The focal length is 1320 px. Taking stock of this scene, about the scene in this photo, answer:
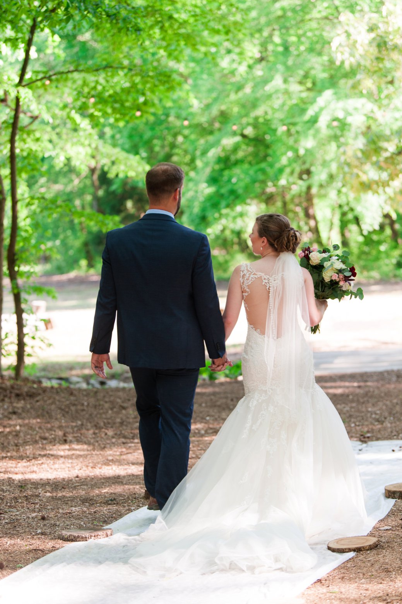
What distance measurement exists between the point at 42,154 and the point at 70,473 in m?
8.72

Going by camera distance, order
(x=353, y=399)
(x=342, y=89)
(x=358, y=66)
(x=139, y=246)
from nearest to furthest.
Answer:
(x=139, y=246)
(x=353, y=399)
(x=358, y=66)
(x=342, y=89)

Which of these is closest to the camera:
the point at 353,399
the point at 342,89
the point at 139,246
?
the point at 139,246

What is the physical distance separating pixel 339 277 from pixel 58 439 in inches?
210

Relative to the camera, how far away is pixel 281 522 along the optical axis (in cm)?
694

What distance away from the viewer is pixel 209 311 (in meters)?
7.53

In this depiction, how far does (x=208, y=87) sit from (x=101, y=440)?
31.6 metres

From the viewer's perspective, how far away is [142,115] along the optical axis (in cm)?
1767

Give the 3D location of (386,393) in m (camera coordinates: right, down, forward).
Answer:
(2.41, 1.18, 17.05)

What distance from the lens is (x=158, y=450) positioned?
8.17m

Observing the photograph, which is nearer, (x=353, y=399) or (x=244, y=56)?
(x=353, y=399)

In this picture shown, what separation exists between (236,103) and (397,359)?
78.8ft

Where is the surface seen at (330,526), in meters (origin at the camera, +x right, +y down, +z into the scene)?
(0.73, 1.26, 7.39)

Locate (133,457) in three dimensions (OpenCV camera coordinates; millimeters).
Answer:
(-610, 1403, 11852)

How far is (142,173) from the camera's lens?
68.6 feet

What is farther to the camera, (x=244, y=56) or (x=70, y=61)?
(x=244, y=56)

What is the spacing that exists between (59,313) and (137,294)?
35356mm

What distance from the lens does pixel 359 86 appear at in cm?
2056

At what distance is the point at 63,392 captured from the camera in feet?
58.2

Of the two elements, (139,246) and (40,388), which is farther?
(40,388)

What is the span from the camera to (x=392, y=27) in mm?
17594

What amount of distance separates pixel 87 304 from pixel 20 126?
29.2 metres

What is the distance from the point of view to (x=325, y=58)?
129 feet
